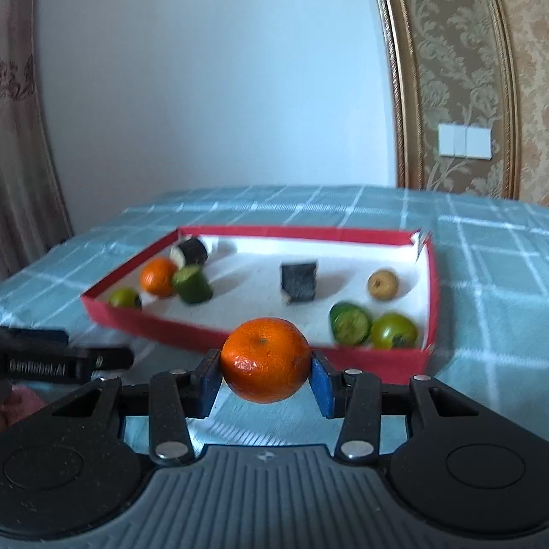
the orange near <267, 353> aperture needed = 37mm
